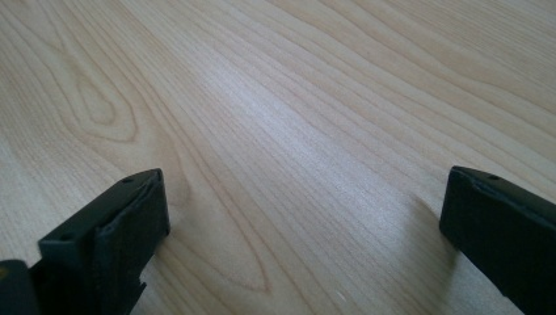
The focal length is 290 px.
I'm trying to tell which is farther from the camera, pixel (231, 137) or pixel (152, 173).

pixel (231, 137)

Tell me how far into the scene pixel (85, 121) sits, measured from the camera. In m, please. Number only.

0.116

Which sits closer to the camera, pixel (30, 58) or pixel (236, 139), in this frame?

pixel (236, 139)

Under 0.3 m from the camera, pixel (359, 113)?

Yep

